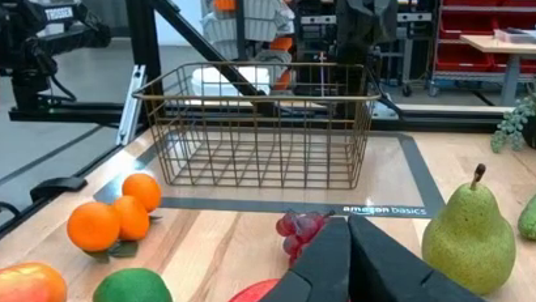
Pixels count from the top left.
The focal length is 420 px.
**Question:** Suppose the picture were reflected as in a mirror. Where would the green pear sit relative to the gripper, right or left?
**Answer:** left

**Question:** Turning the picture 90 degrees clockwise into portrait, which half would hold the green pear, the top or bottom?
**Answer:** bottom

